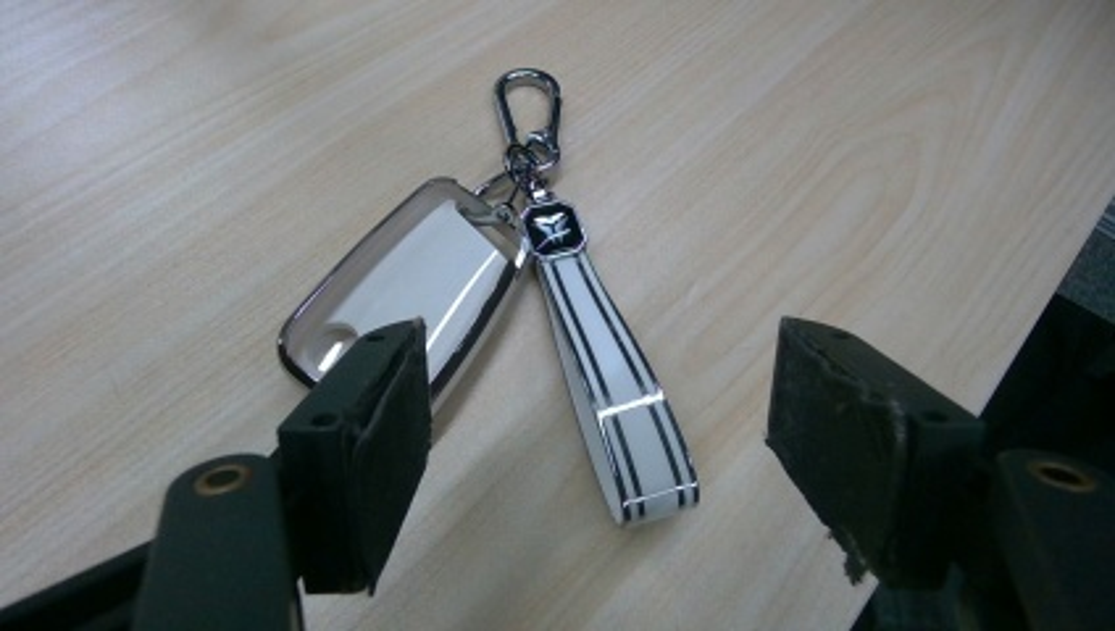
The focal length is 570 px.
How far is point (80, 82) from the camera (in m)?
0.177
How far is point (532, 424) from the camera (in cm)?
14.1
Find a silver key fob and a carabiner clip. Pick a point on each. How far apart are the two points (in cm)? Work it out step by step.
Silver key fob: at (432, 269), depth ≈ 14.3 cm
Carabiner clip: at (540, 143), depth ≈ 17.5 cm
Difference across the image ≈ 4.9 cm
Depth difference = 17.5 − 14.3 = 3.2 cm
Straight-line distance = √(difference across the image² + depth difference²) = √(4.9² + 3.2²) = 5.9 cm
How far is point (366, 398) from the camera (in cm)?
7.4
